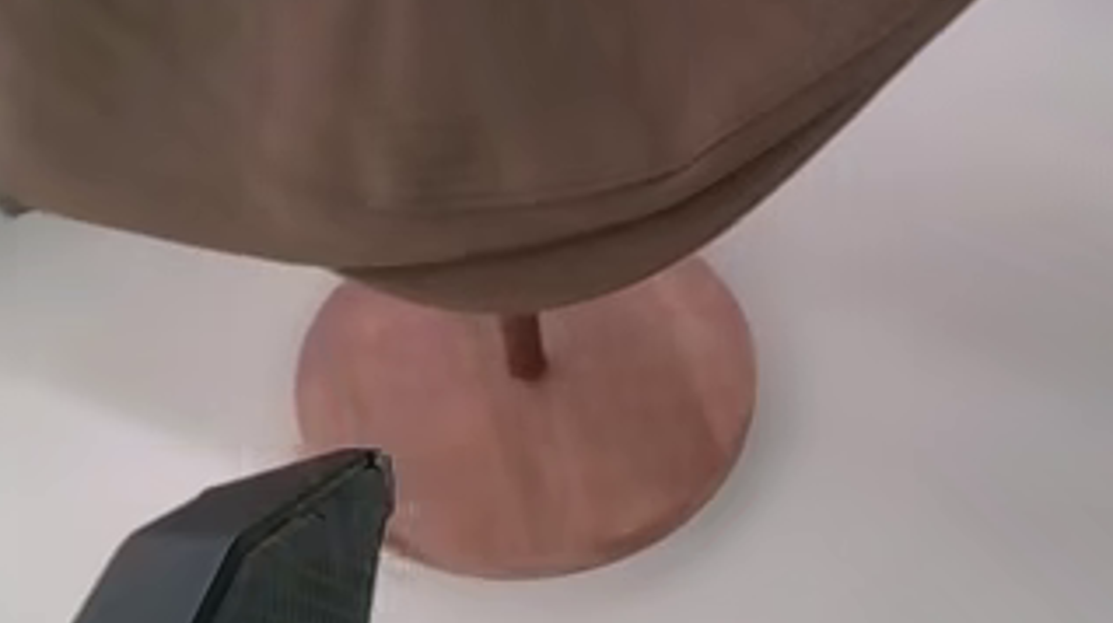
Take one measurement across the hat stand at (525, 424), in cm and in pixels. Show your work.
True span ~ 12.9 cm
Opposite edges: (307, 440), (751, 409)
Span in the image = sqrt((751 - 307)**2 + (440 - 409)**2) = 445 px
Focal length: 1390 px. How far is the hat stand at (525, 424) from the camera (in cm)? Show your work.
Distance from the camera = focal length * true span / span in the image = 1390 * 12.9 / 445 = 40.3 cm
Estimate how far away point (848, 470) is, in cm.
40.7
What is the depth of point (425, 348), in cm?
42.1
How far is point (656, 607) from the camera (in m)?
0.378
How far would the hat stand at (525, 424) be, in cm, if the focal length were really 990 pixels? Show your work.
Distance from the camera = focal length * true span / span in the image = 990 * 12.9 / 445 = 28.7 cm
